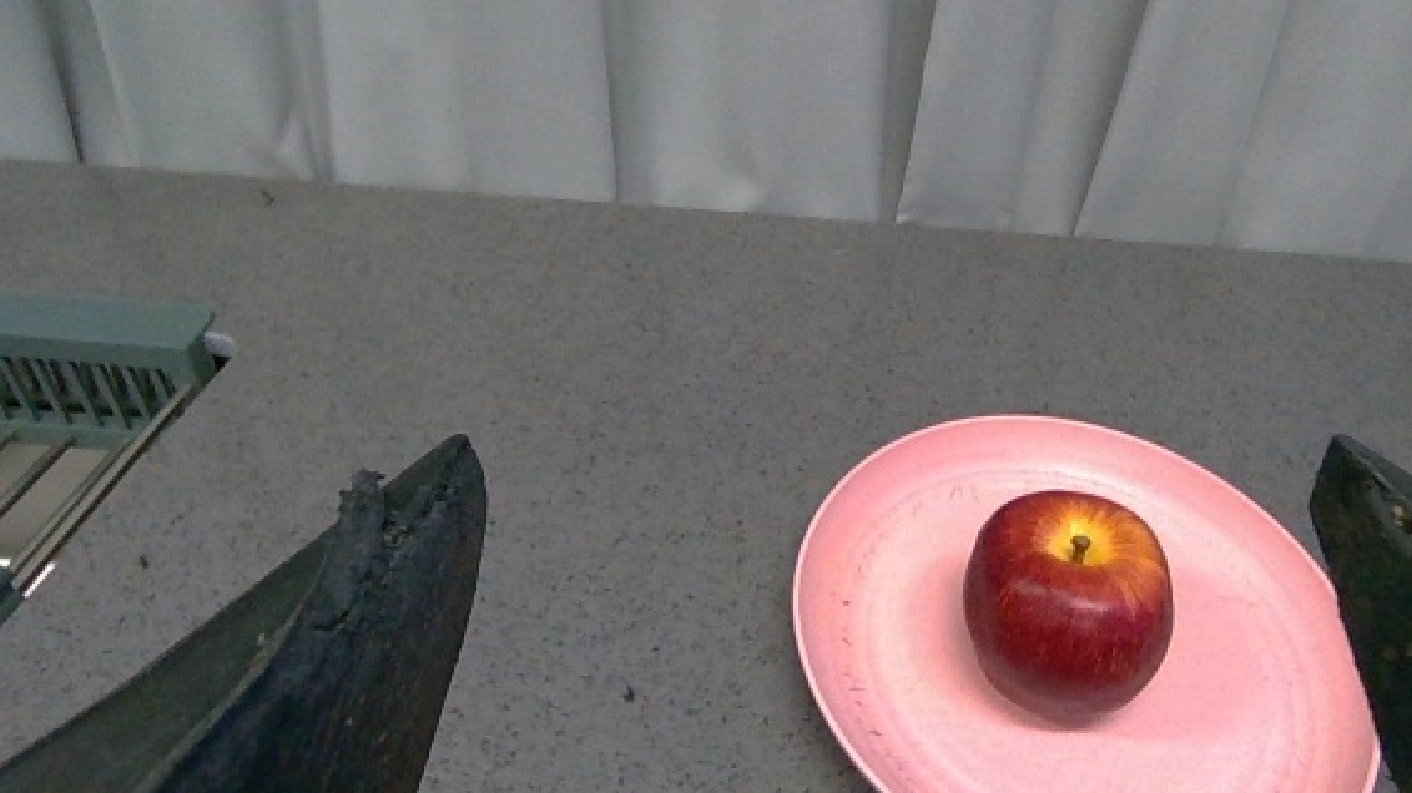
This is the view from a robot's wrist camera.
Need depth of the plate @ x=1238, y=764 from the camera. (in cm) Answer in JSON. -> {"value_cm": 37.0}
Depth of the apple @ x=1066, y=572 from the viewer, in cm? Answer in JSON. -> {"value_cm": 35.6}
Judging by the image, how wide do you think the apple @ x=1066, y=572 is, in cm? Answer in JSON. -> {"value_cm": 7.5}
